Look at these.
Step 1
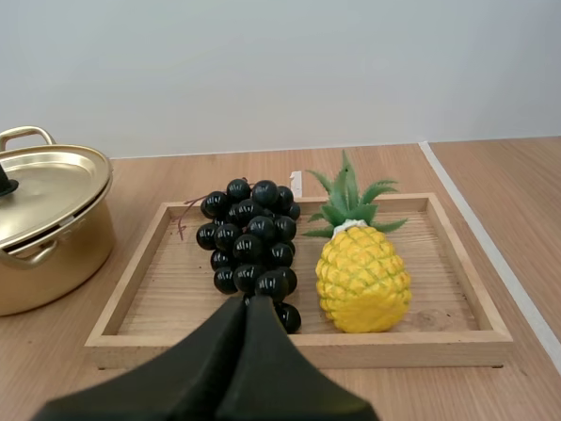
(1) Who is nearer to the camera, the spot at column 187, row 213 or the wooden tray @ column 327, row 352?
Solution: wooden tray @ column 327, row 352
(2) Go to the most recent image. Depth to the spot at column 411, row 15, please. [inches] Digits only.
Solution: 15.1
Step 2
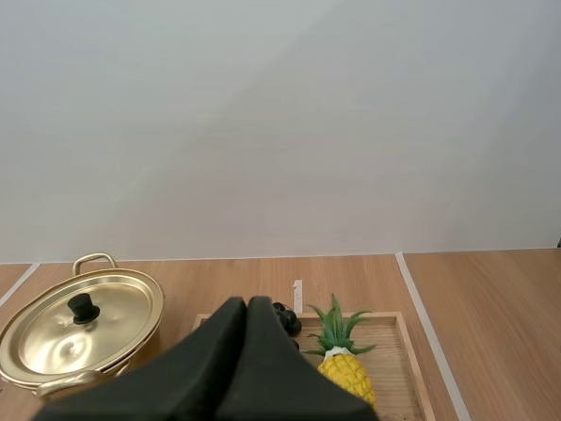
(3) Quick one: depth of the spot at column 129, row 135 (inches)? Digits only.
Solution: 20.1
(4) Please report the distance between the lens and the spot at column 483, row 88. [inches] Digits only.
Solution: 18.0
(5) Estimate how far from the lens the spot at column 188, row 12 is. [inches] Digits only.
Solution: 16.8
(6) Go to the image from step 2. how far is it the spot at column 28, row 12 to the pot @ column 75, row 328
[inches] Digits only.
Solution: 14.5
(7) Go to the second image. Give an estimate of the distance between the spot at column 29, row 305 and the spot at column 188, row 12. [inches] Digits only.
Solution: 15.5
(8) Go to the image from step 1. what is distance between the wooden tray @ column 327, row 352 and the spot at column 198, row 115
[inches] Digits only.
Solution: 13.6
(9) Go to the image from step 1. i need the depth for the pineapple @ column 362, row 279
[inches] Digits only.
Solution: 8.1
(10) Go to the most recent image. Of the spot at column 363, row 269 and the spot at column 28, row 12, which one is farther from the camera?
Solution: spot at column 363, row 269
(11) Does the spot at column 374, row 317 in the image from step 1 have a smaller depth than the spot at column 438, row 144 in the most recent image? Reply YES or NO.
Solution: YES
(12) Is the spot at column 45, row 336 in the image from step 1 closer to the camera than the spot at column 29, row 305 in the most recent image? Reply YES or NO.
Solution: YES
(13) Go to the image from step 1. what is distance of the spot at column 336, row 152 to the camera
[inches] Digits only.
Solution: 18.5
